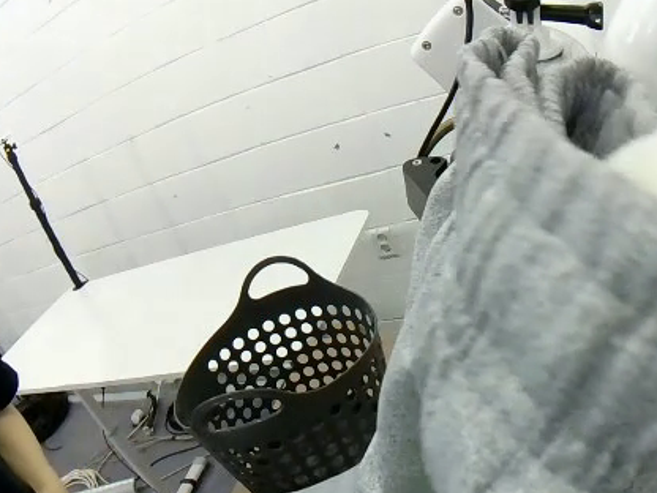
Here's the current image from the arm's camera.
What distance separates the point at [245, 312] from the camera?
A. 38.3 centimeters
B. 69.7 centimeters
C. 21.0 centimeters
B
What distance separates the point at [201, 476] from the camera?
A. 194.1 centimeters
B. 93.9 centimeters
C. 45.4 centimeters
A
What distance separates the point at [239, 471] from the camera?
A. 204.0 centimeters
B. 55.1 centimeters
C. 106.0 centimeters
B
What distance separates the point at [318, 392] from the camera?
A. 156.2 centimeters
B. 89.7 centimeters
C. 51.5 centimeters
C
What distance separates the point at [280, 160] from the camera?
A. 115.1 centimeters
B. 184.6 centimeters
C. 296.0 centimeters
B
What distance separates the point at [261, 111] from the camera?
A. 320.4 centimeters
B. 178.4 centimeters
B
